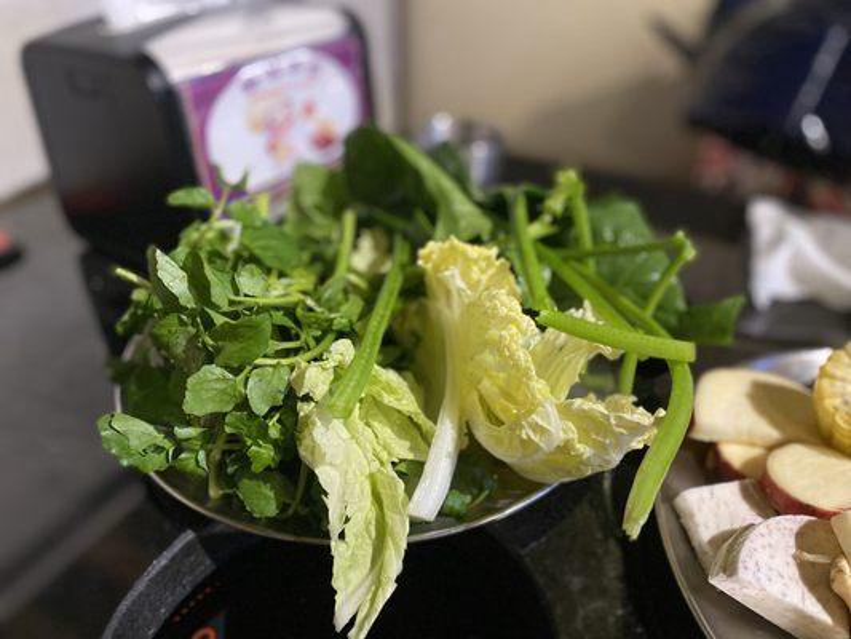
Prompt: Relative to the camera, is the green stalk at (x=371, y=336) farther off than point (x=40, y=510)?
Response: No

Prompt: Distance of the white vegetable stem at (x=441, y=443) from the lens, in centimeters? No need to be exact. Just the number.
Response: 49

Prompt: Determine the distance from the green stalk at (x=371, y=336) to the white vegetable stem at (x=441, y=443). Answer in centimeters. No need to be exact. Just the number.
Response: 6

